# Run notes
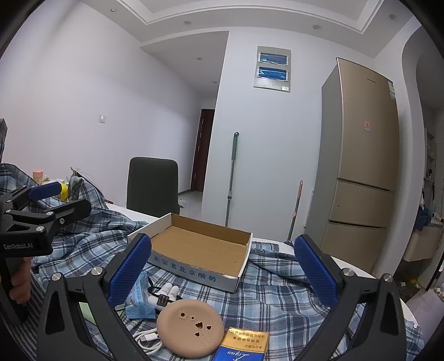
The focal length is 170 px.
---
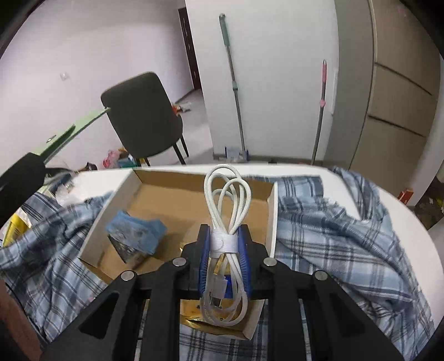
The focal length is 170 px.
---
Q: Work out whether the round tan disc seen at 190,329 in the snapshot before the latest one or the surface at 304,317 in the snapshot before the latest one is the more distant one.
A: The surface at 304,317 in the snapshot before the latest one
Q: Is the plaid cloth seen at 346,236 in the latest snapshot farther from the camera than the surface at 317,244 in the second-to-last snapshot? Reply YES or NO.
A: NO
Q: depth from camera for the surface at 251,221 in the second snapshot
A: 22.1 cm
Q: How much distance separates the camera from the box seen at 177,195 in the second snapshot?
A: 26.9 cm
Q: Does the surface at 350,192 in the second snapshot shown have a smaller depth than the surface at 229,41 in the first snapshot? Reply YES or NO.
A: YES
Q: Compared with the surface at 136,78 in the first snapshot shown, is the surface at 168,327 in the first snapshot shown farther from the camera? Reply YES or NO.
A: NO
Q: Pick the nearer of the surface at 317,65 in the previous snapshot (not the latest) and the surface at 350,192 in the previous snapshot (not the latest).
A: The surface at 350,192 in the previous snapshot (not the latest)
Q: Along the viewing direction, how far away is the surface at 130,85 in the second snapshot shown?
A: 67.3 cm
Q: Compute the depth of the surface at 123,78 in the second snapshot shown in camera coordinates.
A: 164.7 cm
